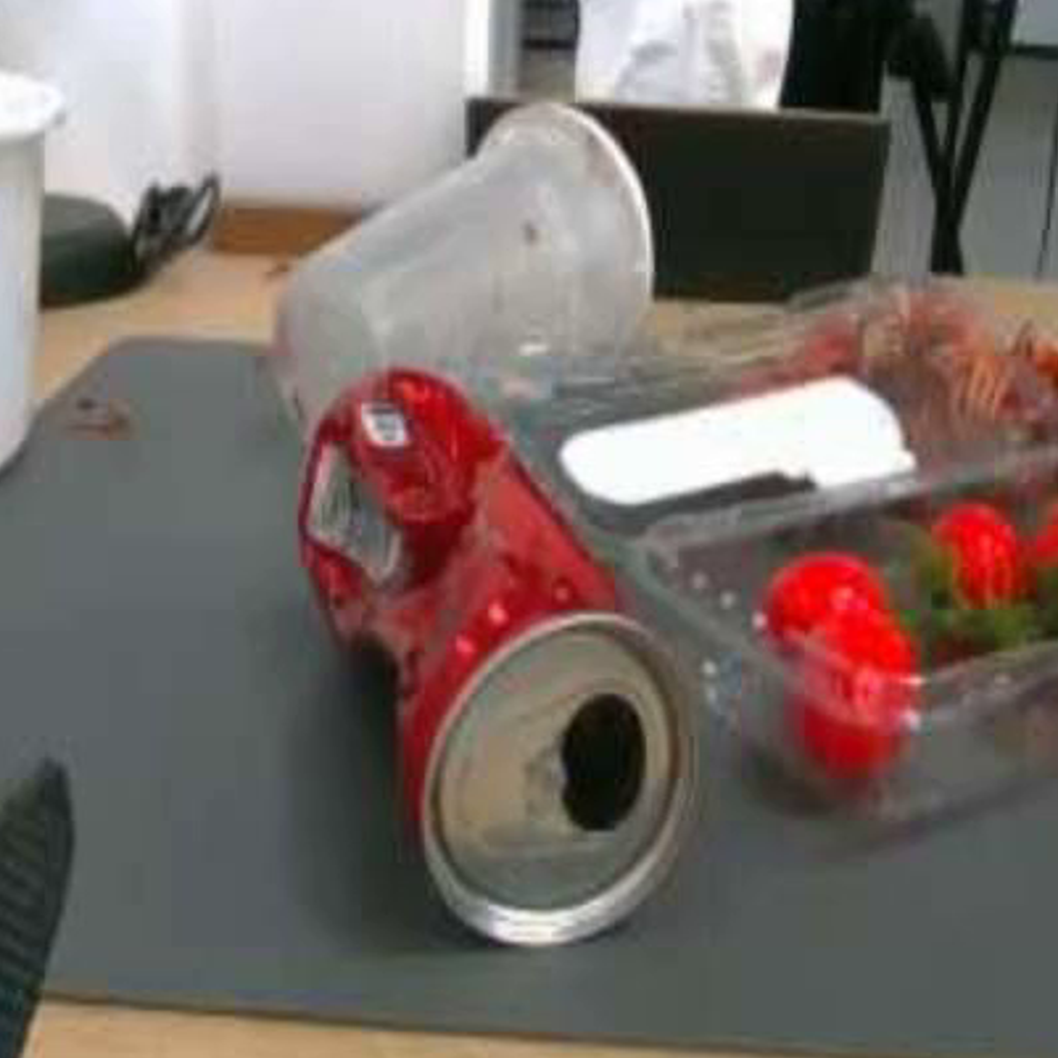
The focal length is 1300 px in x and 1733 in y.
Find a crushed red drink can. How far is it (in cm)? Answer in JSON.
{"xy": [544, 713], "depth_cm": 23.2}
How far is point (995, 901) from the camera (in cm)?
26.4
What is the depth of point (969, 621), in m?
0.34
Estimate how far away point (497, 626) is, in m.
0.23
